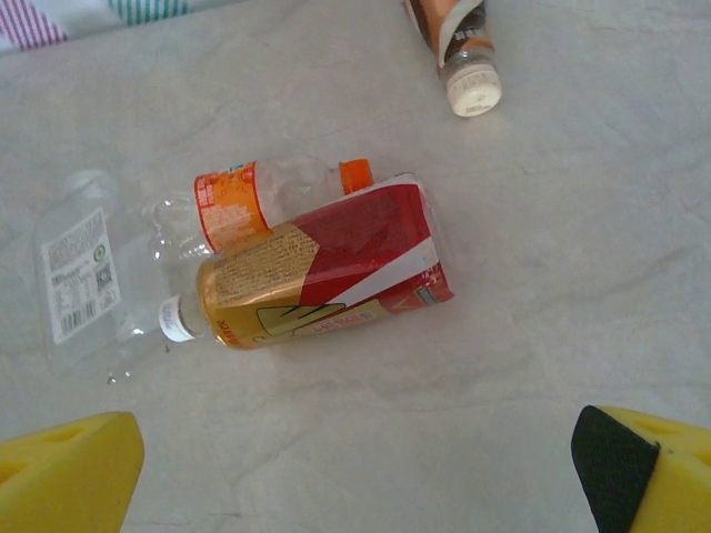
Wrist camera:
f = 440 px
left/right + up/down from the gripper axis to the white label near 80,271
0.194 meters left, 0.065 meters down
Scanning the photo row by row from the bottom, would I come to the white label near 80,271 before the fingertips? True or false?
false
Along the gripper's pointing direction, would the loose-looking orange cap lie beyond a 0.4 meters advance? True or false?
false
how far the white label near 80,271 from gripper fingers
approximately 0.290 meters
